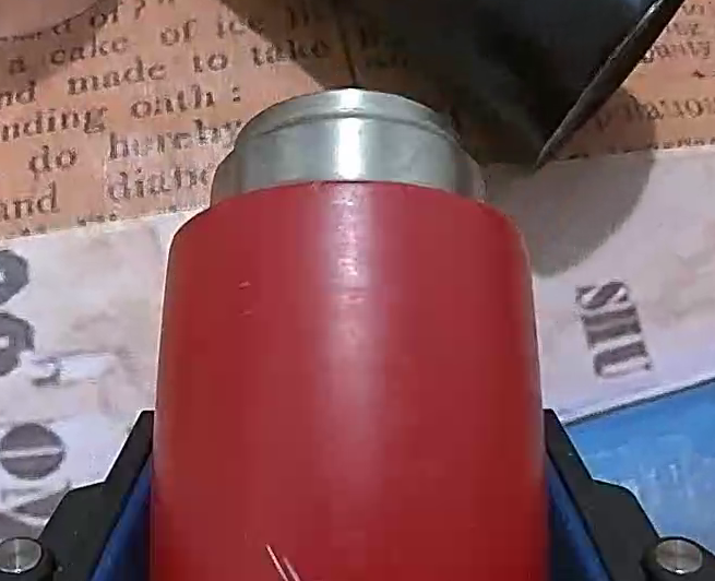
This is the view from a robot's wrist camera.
Relative to the camera, the spot at (191, 248) sits at a depth of 94 mm.
The range from the camera to the spot at (183, 311) is 91 mm.
The spot at (483, 419) lies at roughly 84 mm from the camera.
Straight-line distance, the spot at (195, 298) to the spot at (153, 269): 58 mm.
